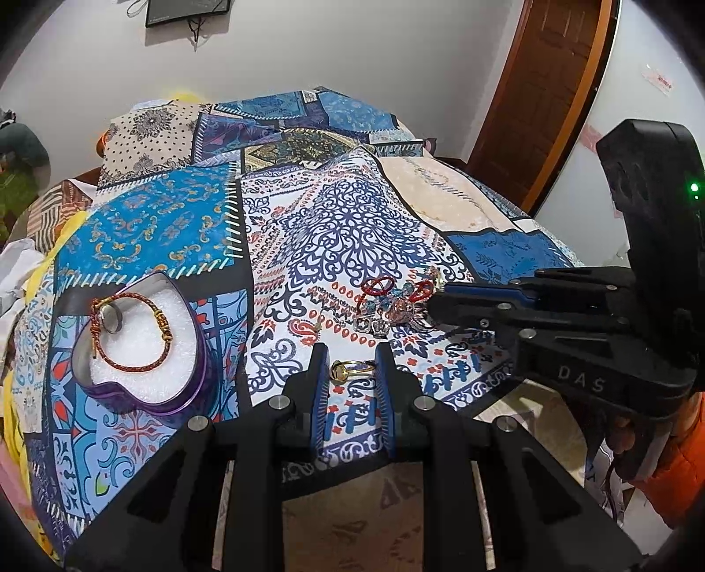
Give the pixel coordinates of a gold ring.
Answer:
(350, 368)

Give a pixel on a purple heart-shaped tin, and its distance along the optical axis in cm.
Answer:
(146, 387), 10.6 cm

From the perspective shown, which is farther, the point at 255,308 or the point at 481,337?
the point at 255,308

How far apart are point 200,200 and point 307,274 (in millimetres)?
182

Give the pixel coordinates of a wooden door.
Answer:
(551, 88)

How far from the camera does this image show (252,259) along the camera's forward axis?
0.22m

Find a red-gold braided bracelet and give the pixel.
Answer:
[132, 328]

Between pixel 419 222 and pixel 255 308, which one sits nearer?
pixel 255 308

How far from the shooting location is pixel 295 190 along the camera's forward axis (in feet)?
0.91

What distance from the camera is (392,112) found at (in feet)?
4.94

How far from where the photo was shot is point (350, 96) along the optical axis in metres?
1.31

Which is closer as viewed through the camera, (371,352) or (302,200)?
(371,352)

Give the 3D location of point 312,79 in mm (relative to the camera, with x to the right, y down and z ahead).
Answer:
(-220, -1101, 1141)

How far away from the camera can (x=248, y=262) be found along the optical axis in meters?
0.21

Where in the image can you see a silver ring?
[110, 315]

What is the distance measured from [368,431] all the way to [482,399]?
5.6 cm

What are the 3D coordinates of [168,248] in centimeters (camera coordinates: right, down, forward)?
(-17.0, -3.2, 20.5)

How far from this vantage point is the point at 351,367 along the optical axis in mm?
129

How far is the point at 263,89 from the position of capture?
107.7 centimetres

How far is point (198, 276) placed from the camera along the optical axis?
0.20 m

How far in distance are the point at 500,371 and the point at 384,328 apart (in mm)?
69

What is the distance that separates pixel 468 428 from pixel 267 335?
10.5 cm
